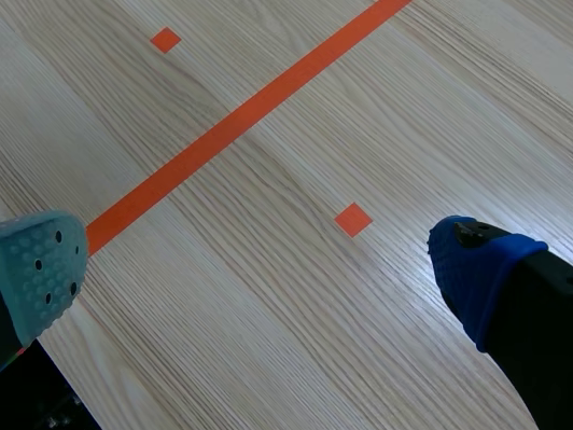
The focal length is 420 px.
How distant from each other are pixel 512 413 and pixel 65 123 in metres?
0.375

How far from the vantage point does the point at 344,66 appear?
34.2 cm

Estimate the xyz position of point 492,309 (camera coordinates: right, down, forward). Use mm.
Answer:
(44, 20, 88)

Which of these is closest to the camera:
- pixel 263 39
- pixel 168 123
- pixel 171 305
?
pixel 171 305

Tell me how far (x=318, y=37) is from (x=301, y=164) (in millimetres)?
119

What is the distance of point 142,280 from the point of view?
0.286 m

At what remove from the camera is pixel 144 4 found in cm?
36.8

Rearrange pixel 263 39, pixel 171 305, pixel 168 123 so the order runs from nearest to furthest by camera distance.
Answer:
pixel 171 305 → pixel 168 123 → pixel 263 39

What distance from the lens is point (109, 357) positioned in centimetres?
27.0

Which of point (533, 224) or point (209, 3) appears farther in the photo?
point (209, 3)

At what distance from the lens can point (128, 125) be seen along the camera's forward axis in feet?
1.074

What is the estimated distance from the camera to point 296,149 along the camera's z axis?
1.042 feet

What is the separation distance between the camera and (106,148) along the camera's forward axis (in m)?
0.321

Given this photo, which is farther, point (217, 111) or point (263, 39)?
point (263, 39)

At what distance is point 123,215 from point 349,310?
17.2 centimetres

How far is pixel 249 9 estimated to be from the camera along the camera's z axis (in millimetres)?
364

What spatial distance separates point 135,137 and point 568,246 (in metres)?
0.325

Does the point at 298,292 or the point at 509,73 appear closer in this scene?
the point at 298,292

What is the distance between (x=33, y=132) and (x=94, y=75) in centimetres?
6.5

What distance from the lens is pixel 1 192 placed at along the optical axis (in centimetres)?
31.1

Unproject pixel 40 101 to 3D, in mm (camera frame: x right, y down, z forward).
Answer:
(-195, -90, 337)

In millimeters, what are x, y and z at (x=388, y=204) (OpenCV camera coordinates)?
(73, -8, 301)

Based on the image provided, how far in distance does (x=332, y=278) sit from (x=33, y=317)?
0.209 metres
